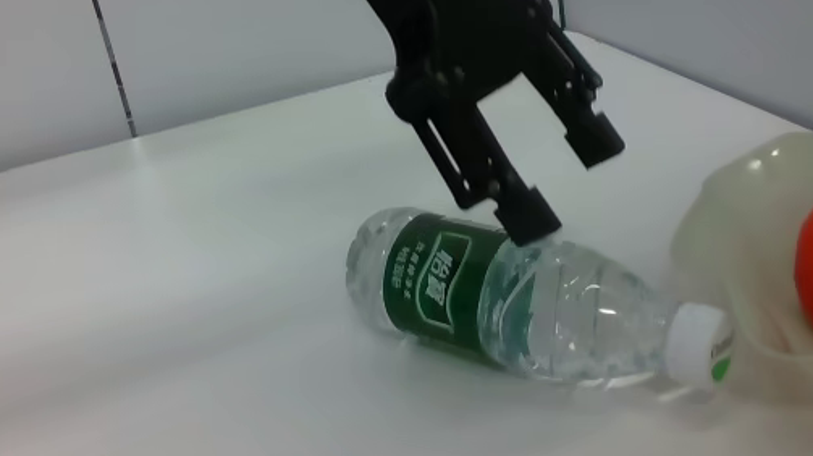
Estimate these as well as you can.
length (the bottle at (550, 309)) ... 18 cm.
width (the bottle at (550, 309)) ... 6 cm.
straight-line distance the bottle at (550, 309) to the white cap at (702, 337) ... 6 cm.
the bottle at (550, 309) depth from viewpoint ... 41 cm.
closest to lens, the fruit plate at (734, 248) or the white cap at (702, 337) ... The white cap.
